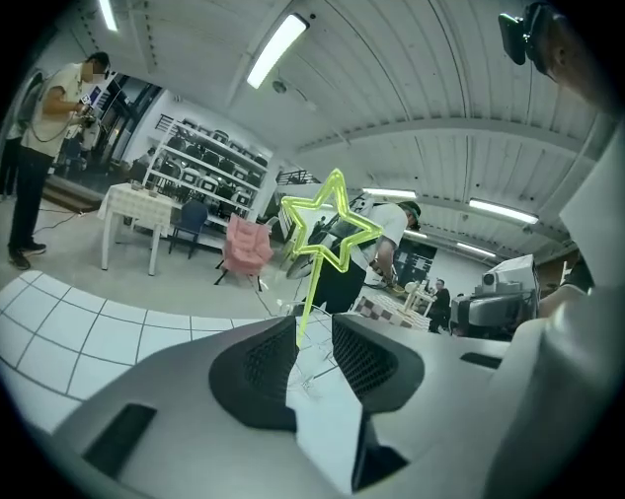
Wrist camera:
> Check whether the distance from the camera to the spot at <204, 248> is below 1 meter. True or false?
False
> Tell me by how much the spot at <326, 166> is farther from the camera than the spot at <241, 312>.
2.18 meters
> Tell me if the spot at <188, 171> is nearer to the camera than 4 meters. True or false?
True
